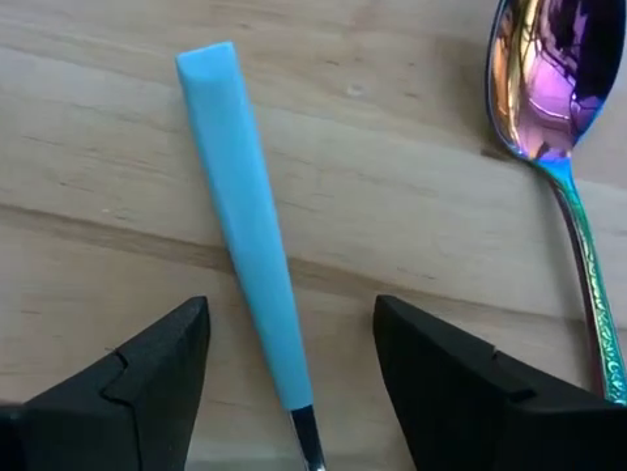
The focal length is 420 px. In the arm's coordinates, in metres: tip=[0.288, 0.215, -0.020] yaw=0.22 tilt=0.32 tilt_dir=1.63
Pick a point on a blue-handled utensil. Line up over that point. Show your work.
Blue-handled utensil: at (241, 224)
Spot straight below the gripper: (293, 313)
Gap right in the image: about -0.013 m
Gap up in the image: about 0.022 m
Image right, in the arm's axes = (cos(yaw), sin(yaw)) = (cos(0.22), sin(0.22)) = (0.976, 0.218)
Image up, in the arm's axes = (-sin(yaw), cos(yaw)) = (-0.218, 0.976)
Move = gap right * image right + gap up * image up = -0.013 * (0.976, 0.218) + 0.022 * (-0.218, 0.976) = (-0.017, 0.019) m
New position = tip + move = (0.288, 0.215) + (-0.017, 0.019) = (0.271, 0.234) m
Distance to move = sqrt((-0.017)^2 + 0.019^2) = 0.025 m
Already lined up (within 0.02 m)? 0.025 >= 0.02, so no
